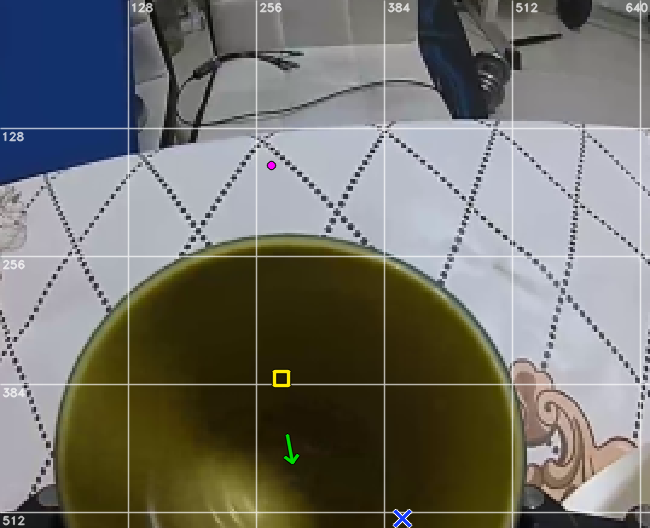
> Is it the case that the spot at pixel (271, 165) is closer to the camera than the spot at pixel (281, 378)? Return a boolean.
false
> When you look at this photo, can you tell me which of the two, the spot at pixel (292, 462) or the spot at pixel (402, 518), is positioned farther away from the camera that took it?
the spot at pixel (292, 462)
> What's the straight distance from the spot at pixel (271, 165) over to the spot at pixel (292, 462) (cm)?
about 17.4cm
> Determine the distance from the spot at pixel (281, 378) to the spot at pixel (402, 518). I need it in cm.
about 4.6cm
